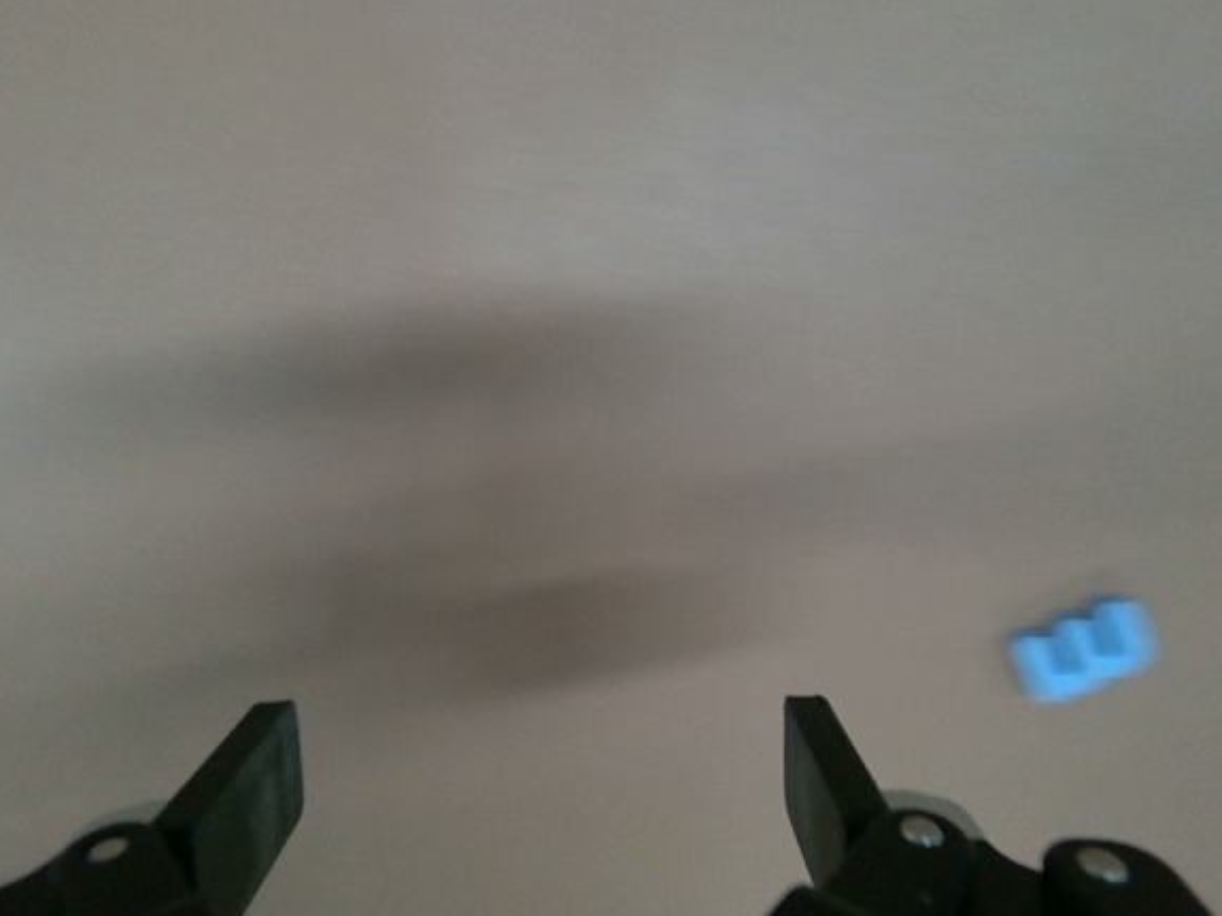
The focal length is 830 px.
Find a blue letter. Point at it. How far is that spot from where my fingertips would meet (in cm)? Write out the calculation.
Where the fingertips would meet: at (544, 708), depth ~ 16.4 cm
Blue letter: at (1082, 649), depth ~ 26.0 cm
Forward = object depth - fingertip depth = 26.0 - 16.4 = 9.6 cm
Right of the fingertips ~ 16.5 cm
Down from the fingertips ~ 1.7 cm
Distance = sqrt(forward**2 + right**2 + down**2) = sqrt(9.6**2 + 16.5**2 + 1.7**2) = 19.2 cm
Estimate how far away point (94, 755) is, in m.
0.265
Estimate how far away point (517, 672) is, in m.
0.264
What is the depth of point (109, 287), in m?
0.241
